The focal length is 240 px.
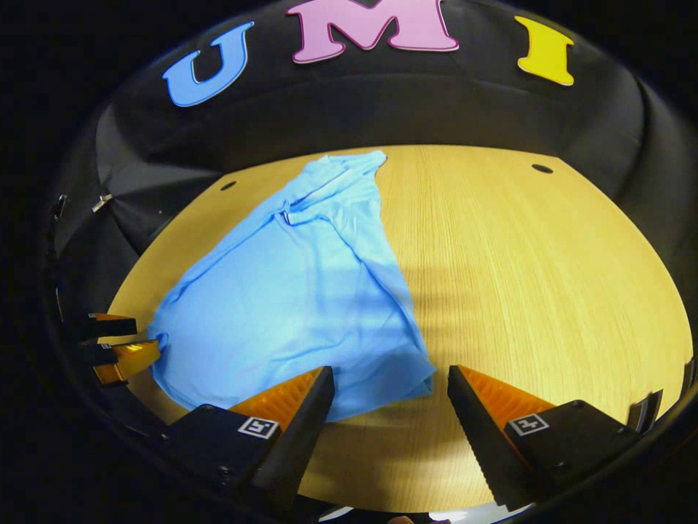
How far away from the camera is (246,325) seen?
21.9 cm

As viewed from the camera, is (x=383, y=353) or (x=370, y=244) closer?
(x=383, y=353)

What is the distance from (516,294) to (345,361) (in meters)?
0.17

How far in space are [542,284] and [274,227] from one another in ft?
1.17

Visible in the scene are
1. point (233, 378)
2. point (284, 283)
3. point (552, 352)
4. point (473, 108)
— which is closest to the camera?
point (552, 352)

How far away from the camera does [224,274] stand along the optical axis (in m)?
0.29

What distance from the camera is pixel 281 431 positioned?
6.8 cm

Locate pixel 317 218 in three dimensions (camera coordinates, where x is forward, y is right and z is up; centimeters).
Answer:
(32.6, -4.6, 7.0)

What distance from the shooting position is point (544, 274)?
0.17 meters

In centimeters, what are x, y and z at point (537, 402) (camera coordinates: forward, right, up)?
(6.2, 8.6, -7.7)

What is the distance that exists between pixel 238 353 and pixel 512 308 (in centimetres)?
26.2

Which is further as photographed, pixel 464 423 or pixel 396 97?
pixel 396 97

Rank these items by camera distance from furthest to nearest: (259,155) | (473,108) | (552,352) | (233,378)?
1. (259,155)
2. (473,108)
3. (233,378)
4. (552,352)

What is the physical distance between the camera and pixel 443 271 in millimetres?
212

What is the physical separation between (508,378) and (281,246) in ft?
0.97

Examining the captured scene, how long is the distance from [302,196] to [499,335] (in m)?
0.35

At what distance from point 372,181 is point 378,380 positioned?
0.36 m

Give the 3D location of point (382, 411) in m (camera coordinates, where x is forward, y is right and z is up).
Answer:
(0.132, 0.019, -0.120)

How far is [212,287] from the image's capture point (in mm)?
276

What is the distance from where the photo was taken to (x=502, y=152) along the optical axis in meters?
0.44

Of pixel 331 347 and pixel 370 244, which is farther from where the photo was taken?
pixel 370 244

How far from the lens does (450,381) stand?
0.12 metres

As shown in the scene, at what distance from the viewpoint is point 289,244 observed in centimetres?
29.9
